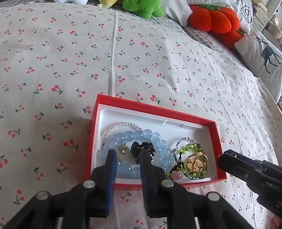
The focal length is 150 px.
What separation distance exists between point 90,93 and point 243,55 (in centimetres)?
82.2

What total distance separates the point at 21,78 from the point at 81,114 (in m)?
0.119

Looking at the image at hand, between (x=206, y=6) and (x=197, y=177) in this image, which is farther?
(x=206, y=6)

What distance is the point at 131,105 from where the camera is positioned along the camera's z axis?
175mm

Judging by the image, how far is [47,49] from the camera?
23.0 cm

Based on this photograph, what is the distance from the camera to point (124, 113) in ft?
0.581

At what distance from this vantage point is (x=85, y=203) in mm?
60

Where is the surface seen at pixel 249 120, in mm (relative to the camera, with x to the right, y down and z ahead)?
(341, 16, 390)

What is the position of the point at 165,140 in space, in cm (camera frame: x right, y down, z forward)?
(2.9, 3.1, 17.9)

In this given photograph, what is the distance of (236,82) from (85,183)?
1.766ft

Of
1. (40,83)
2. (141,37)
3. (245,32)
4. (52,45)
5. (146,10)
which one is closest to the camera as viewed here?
(40,83)

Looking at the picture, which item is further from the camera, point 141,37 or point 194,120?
point 141,37

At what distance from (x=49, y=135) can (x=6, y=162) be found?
0.223ft

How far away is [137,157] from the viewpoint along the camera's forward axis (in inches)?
6.01

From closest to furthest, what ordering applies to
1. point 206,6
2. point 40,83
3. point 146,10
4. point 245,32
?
point 40,83 < point 146,10 < point 206,6 < point 245,32

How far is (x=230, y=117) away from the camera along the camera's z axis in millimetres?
351

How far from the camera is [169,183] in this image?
0.251 ft

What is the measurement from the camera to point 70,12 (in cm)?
26.7

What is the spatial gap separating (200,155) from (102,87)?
17.9 centimetres

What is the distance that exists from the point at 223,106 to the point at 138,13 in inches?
16.47

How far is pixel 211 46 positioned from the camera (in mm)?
577

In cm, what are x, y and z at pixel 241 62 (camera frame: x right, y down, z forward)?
(55.8, -28.2, 67.1)
